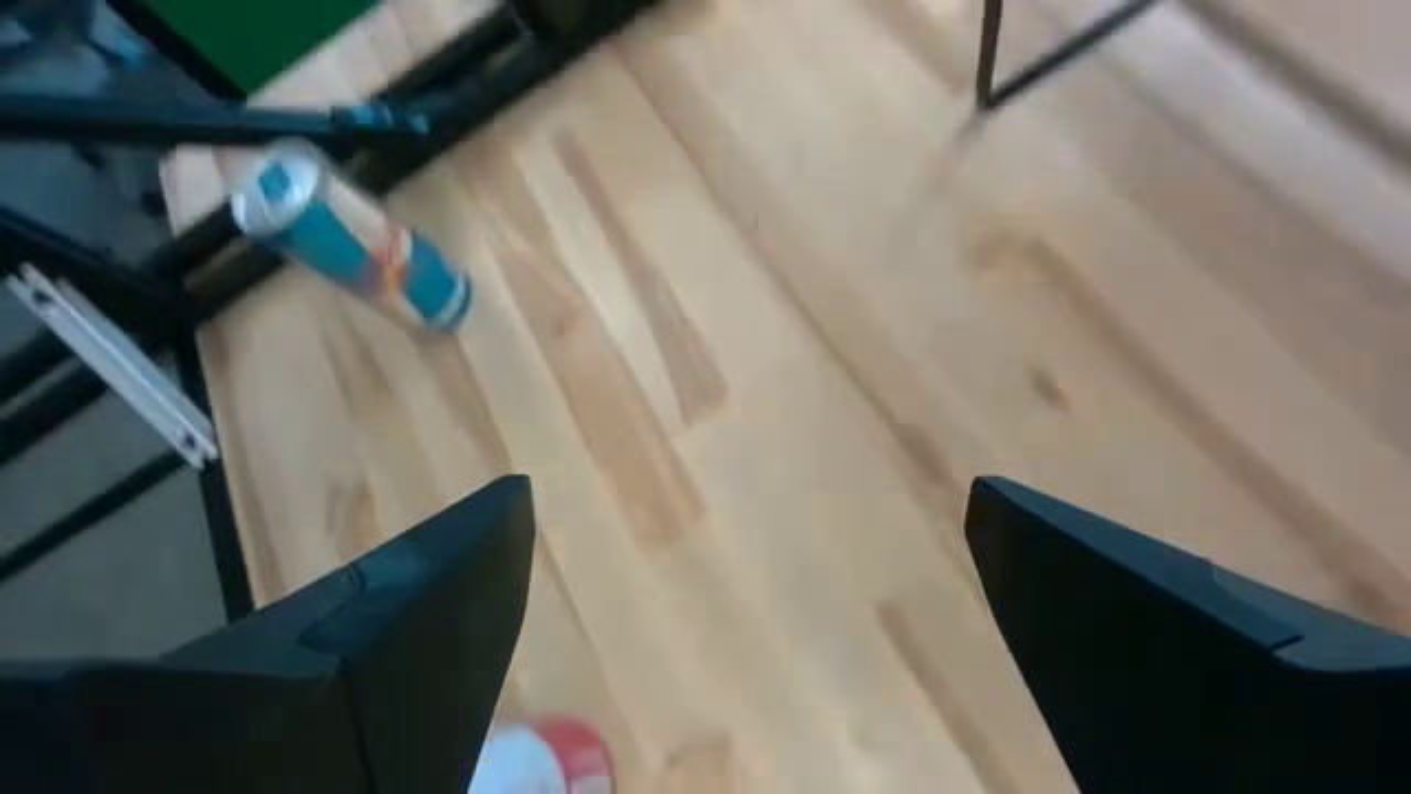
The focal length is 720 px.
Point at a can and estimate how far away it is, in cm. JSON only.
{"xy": [305, 212], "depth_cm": 34.7}
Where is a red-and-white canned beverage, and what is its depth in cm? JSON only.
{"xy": [545, 757], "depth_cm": 29.4}
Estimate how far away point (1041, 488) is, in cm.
33.2
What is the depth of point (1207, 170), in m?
0.355
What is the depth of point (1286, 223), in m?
0.337
